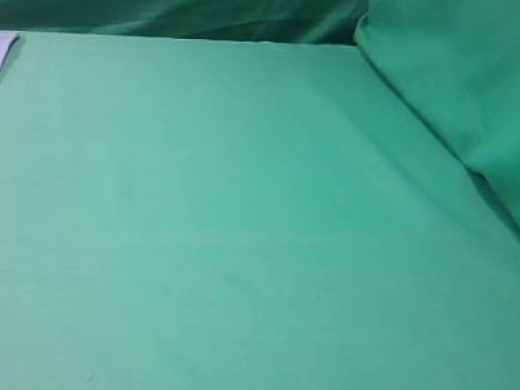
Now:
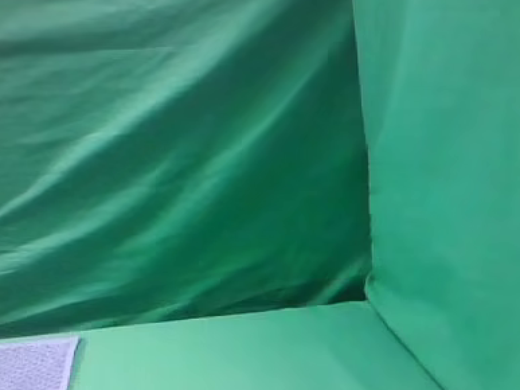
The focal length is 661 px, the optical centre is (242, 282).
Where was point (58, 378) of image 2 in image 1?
out of view
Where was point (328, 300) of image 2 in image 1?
[314, 41]
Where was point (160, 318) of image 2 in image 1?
[117, 33]
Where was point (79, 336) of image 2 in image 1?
[18, 34]
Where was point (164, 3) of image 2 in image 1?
out of view
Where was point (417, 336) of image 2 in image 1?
[409, 72]
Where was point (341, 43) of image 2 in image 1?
out of view
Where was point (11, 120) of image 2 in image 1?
out of view
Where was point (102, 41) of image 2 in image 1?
out of view
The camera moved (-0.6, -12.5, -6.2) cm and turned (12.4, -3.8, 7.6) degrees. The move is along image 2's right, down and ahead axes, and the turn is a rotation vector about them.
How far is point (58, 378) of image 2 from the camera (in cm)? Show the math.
In image 1: out of view, so can't triangulate
Depth ≈ 66.2 cm
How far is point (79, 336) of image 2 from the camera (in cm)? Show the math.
In image 1: (18, 34)
Lens distortion: small
Without the rotation = (18, 34) rotated by (-12.4, 3.8, -7.6) degrees = (56, 216)
Disparity in y = 216 − 336 = -120 px
Pixels from centre = 216 − 282 = -66 px
Depth = (focal length × move down − pixels from centre × move ahead) / disparity = (661 × (-12.5) − (-66) × (-6.2)) / (-120) = (-8262.5 − 409.2) / (-120) = -8671.7 / (-120) = 72.3 cm
